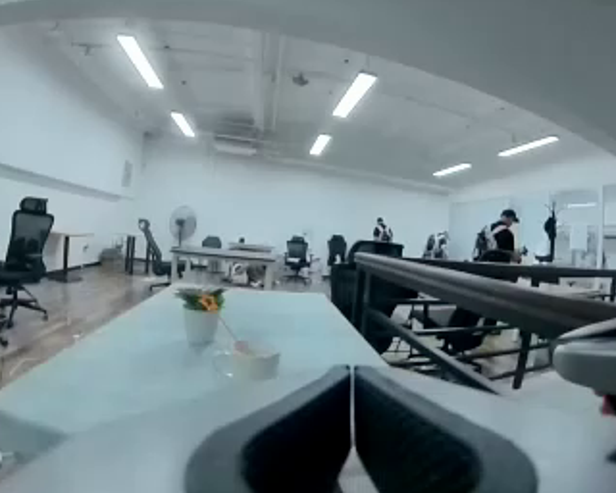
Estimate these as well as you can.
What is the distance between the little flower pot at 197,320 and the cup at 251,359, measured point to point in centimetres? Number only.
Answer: 28
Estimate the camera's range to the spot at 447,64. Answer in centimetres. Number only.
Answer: 138
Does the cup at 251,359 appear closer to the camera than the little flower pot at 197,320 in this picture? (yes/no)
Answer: Yes.
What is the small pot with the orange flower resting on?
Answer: The pot is on the pale, light-blue tabletop.
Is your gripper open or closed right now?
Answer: Closed, or very nearly closed.
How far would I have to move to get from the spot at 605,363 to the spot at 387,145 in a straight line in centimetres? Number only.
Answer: 628
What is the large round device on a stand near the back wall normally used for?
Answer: It is a fan, used for blowing air to cool the room.
